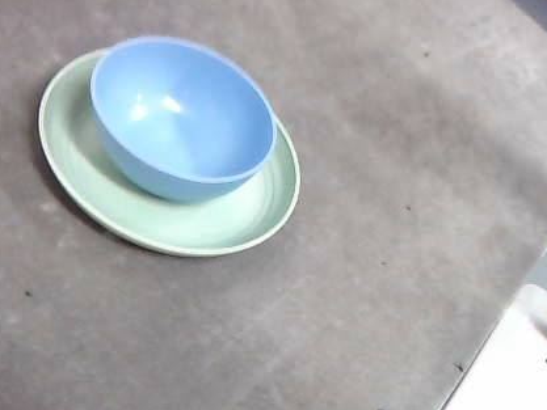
**Question:** Would panning the wrist camera slightly right bring the blue bowl at column 186, row 123 nearer the image centre?
**Answer:** no

**Question:** Would the blue bowl at column 186, row 123 sit on the right once the photo is rotated through 180 degrees?
**Answer:** yes

